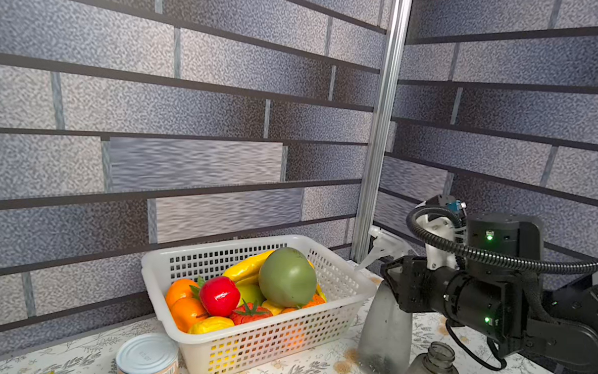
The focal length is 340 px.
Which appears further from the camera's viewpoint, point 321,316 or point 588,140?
point 588,140

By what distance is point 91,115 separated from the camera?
0.522 meters

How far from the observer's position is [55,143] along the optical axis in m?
0.498

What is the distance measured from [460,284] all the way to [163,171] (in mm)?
496

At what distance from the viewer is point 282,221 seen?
80.7cm

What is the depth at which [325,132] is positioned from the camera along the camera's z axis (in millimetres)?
835

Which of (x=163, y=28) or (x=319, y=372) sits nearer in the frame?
(x=319, y=372)

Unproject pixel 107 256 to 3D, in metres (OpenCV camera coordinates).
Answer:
(-0.327, 0.113, 0.569)

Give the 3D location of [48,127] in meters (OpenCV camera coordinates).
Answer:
(-0.353, -0.076, 0.490)

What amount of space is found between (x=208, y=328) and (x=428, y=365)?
0.288m

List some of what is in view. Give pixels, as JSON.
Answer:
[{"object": "clear nozzle", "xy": [377, 242]}]

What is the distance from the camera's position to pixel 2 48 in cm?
44.7

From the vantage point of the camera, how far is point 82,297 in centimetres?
55.3

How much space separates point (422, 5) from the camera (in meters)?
0.860

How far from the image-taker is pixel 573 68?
2.033 ft

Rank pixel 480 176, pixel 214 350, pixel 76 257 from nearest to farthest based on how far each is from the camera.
pixel 214 350, pixel 76 257, pixel 480 176

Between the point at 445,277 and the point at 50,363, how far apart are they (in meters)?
0.555

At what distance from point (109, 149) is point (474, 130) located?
708 mm
